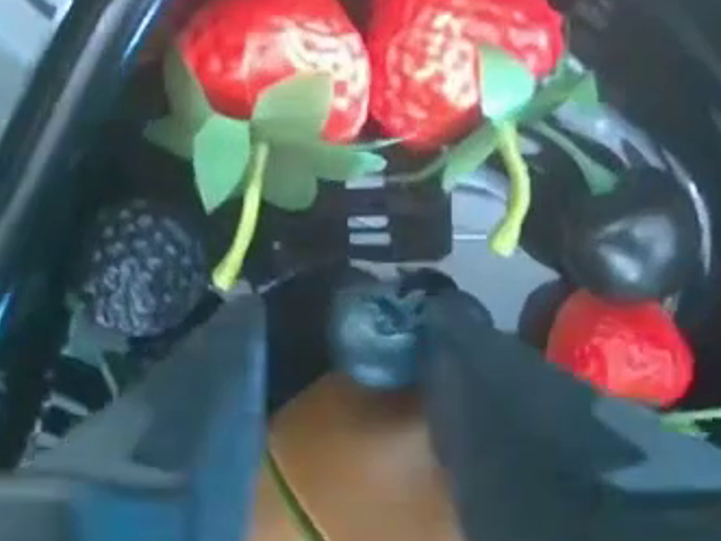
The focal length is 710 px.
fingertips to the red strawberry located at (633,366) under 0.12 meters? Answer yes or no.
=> Yes.
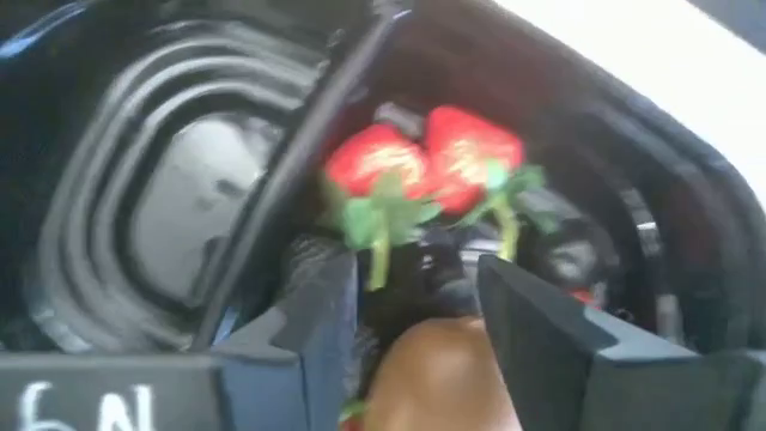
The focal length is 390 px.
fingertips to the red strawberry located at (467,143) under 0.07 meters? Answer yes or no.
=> Yes.
